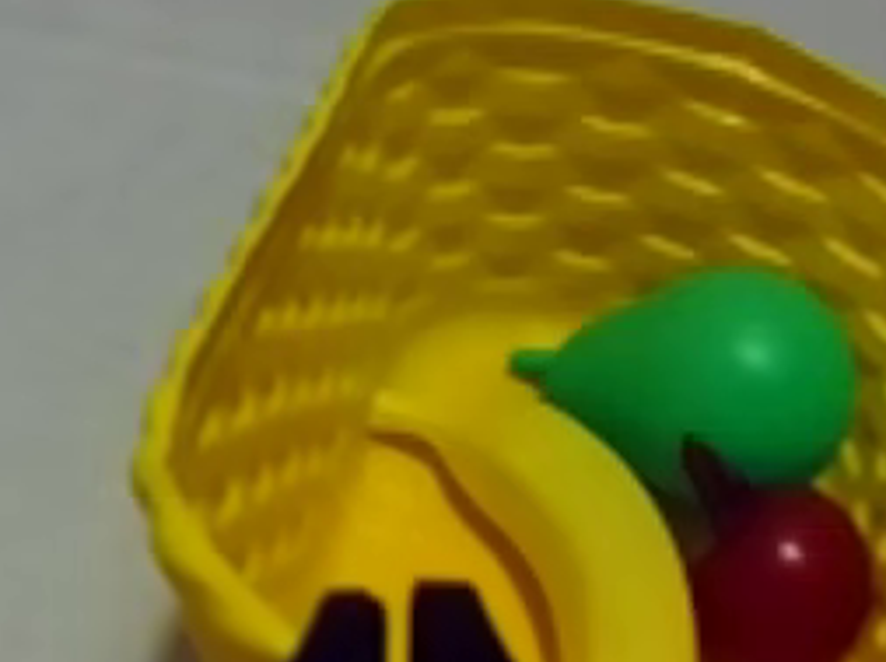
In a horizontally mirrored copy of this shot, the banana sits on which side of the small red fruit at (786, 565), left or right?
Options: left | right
right
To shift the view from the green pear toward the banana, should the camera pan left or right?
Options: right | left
left
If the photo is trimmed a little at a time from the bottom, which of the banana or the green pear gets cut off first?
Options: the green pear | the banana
the banana
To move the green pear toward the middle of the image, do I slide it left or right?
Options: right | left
left
